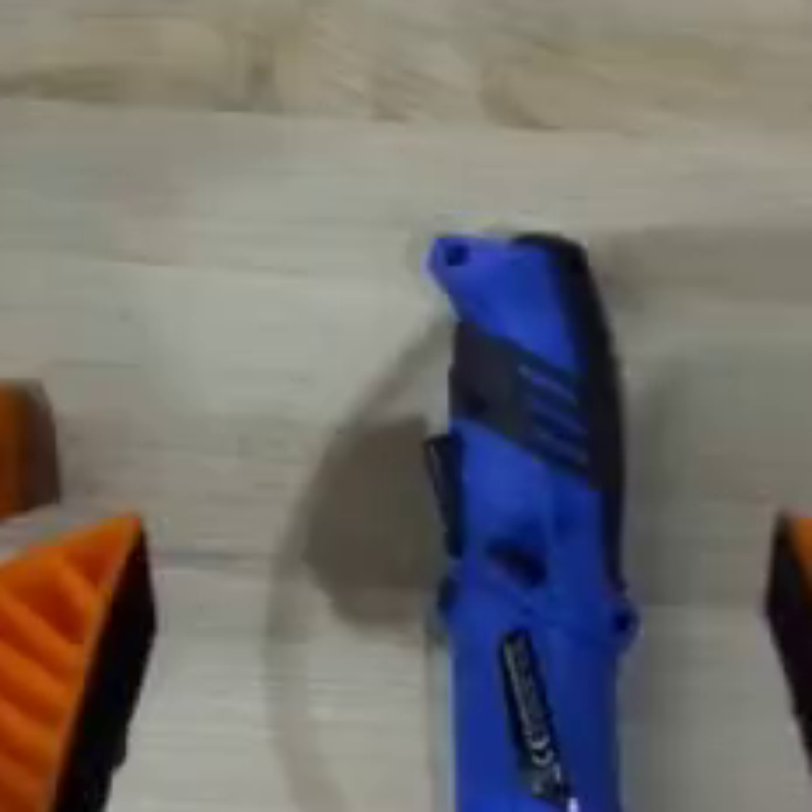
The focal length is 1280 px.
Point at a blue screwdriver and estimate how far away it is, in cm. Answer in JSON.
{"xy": [526, 463], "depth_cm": 34.2}
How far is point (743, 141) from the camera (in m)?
0.370
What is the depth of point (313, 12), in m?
0.373
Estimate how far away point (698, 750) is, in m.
0.384
